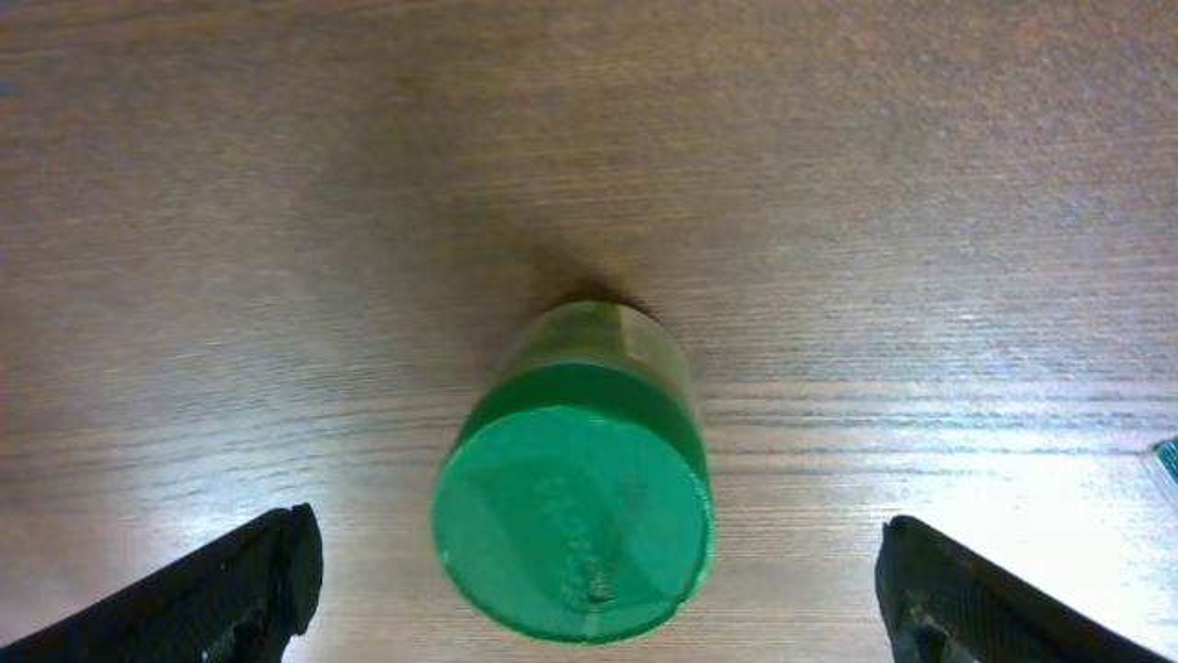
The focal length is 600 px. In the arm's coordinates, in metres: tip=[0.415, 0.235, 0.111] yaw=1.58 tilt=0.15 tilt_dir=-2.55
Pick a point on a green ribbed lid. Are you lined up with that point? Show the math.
Green ribbed lid: pixel (571, 498)
Where the gripper would land: (597, 443)
Gap right in the image ≈ -0.006 m
Gap up in the image ≈ -0.014 m
Image right, in the arm's axes = (cos(yaw), sin(yaw)) = (cos(1.58), sin(1.58)) = (-0.009, 1.000)
Image up, in the arm's axes = (-sin(yaw), cos(yaw)) = (-1.000, -0.009)
Move = gap right × image right + gap up × image up = -0.006 × (-0.009, 1.000) + (-0.014) × (-1.000, -0.009) = (0.014, -0.006) m
Goal = tip + move = (0.415, 0.235) + (0.014, -0.006) = (0.429, 0.229) m
Length of the move = √(0.014² + (-0.006)²) = 0.015 m
Lined up (within 0.02 m)? 0.015 < 0.02, so yes
